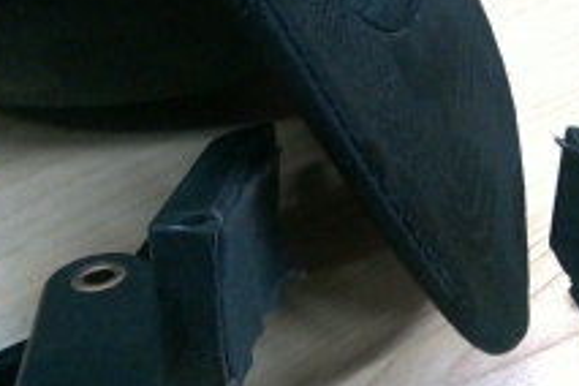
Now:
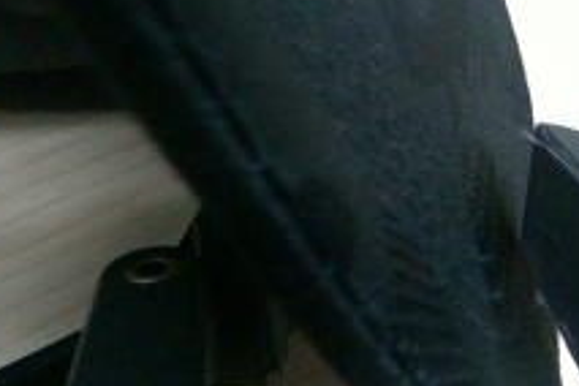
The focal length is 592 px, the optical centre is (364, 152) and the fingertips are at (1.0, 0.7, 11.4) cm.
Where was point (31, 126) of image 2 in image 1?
[136, 141]
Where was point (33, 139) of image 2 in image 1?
[140, 151]
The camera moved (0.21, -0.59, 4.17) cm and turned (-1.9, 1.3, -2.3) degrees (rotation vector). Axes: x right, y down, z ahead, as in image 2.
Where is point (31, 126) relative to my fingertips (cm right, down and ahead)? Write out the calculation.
Match in image 1: (136, 141)
Lens distortion: small
Without the rotation = (136, 141) rotated by (1.9, -1.3, 2.3) degrees = (121, 112)
Disparity in x = 121 − 31 = 90 px
Pixels from centre = 121 − 364 = -243 px
Depth = (focal length × move right − pixels from centre × move ahead) ÷ disparity = (592 × 0.21 − (-243) × 4.17) ÷ 90 = (124.32 − (-1013.31)) ÷ 90 = 1137.63 ÷ 90 = 12.6 cm
Right of the camera = (x − centre x) × depth ÷ focal length = (31 − 364) × 12.6 ÷ 592 = -7.1 cm
Down from the camera = (y − centre y) × depth ÷ focal length = (126 − 152) × 12.6 ÷ 592 = -0.6 cm
From the fingertips = (right, down, depth) − fingertips = (-7.1, -0.6, 12.6) − (1.0, 0.7, 11.4) = (-8.1, -1.3, 1.2) cm
Between the fingers? no
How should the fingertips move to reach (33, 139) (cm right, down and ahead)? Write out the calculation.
Match in image 1: (140, 151)
Lens distortion: small
Without the rotation = (140, 151) rotated by (1.9, -1.3, 2.3) degrees = (125, 122)
Disparity in x = 125 − 33 = 92 px
Pixels from centre = 125 − 364 = -239 px
Depth = (focal length × move right − pixels from centre × move ahead) ÷ disparity = (592 × 0.21 − (-239) × 4.17) ÷ 92 = (124.32 − (-996.63)) ÷ 92 = 1120.95 ÷ 92 = 12.2 cm
Right of the camera = (x − centre x) × depth ÷ focal length = (33 − 364) × 12.2 ÷ 592 = -6.8 cm
Down from the camera = (y − centre y) × depth ÷ focal length = (139 − 152) × 12.2 ÷ 592 = -0.3 cm
From the fingertips = (right, down, depth) − fingertips = (-6.8, -0.3, 12.2) − (1.0, 0.7, 11.4) = (-7.8, -1.0, 0.8) cm
Between the fingers? no
